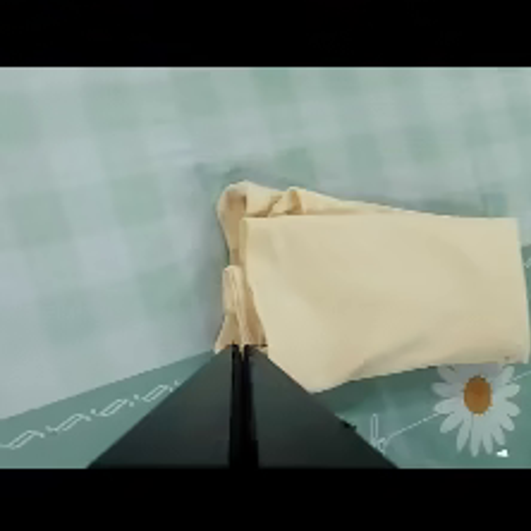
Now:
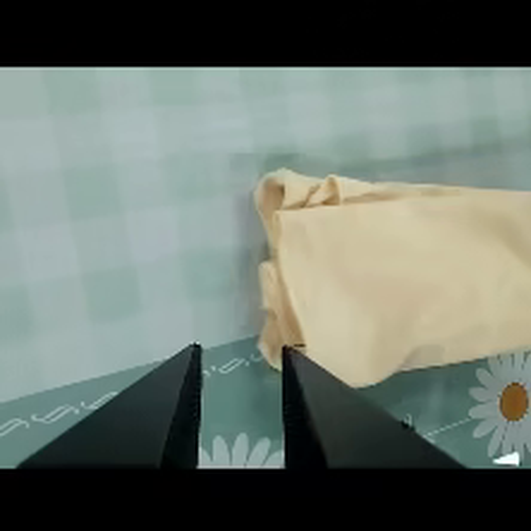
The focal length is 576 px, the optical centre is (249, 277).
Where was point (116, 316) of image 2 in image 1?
[76, 338]
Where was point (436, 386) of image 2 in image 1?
[400, 384]
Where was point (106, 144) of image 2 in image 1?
[56, 169]
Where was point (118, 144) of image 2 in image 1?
[68, 169]
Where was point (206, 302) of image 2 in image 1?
[166, 318]
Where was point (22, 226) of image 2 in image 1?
out of view
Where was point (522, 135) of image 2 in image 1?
[464, 136]
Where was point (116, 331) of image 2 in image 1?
[76, 352]
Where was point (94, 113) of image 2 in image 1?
[42, 140]
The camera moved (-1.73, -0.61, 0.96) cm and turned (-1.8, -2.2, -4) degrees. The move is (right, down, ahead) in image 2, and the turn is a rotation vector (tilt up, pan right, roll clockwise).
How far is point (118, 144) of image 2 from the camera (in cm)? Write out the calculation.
Same point in image 1: (68, 169)
Lens distortion: small
With the camera's turn undone = (68, 169) rotated by (1.8, 2.2, 4) degrees = (99, 140)
Parallax in x = 99 - 118 = -19 px
Pixels from centre = 99 - 249 = -150 px
Depth = (focal length * move right - pixels from centre * move ahead) / parallax = (576 * (-1.73) - (-150) * 0.96) / (-19) = (-996.48 - (-144)) / (-19) = -852.48 / (-19) = 44.9 cm
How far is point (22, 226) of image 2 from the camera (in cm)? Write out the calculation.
Same point in image 1: out of view, so can't triangulate
Depth ≈ 41.3 cm
